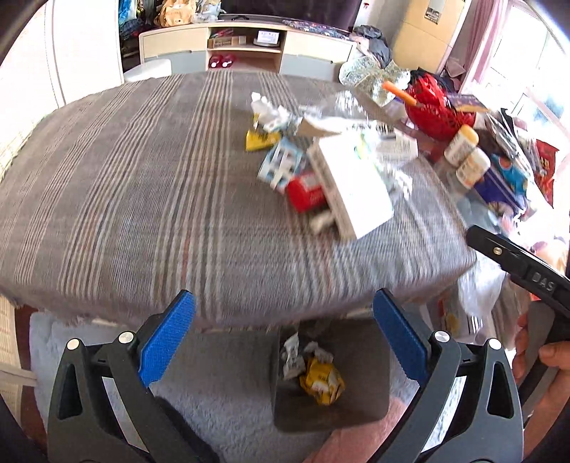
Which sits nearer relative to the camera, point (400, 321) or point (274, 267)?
point (400, 321)

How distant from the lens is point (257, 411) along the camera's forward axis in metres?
0.38

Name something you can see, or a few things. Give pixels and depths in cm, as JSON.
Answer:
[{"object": "red container", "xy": [306, 194], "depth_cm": 20.5}, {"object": "grey striped cloth", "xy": [143, 199], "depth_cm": 19.7}]

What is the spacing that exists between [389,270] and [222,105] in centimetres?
35.4

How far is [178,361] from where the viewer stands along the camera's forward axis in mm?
405

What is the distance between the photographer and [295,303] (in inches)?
7.02

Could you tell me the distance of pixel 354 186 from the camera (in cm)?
19.7

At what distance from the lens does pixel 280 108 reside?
0.927ft

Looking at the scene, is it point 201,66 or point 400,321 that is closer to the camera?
point 400,321

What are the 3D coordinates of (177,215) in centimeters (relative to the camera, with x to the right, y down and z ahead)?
(-10.4, -1.4, 19.5)

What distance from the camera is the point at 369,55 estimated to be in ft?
3.95

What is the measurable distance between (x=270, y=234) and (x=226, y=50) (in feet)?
5.34

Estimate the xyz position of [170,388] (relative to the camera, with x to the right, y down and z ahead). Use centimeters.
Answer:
(-27.3, 37.9, 36.8)

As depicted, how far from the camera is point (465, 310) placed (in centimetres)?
33.8

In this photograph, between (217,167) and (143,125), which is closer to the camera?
(217,167)

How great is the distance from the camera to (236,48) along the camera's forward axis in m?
1.07

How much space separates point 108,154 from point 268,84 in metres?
0.35

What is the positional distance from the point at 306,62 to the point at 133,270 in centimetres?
158.8
